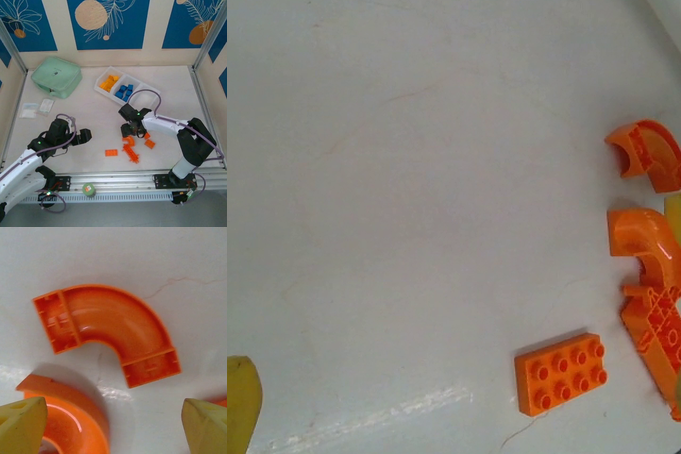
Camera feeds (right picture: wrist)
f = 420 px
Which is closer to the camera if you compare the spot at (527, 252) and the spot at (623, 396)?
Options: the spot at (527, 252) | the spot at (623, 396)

the spot at (527, 252)

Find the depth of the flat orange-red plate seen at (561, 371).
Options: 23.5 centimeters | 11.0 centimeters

23.5 centimeters

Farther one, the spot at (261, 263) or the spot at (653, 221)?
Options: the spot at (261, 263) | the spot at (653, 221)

the spot at (653, 221)

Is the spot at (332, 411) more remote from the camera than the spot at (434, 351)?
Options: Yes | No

No

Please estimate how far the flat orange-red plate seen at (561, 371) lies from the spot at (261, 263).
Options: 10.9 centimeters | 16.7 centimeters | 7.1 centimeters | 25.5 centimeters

16.7 centimeters

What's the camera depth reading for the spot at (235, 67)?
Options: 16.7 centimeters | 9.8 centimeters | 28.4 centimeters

16.7 centimeters

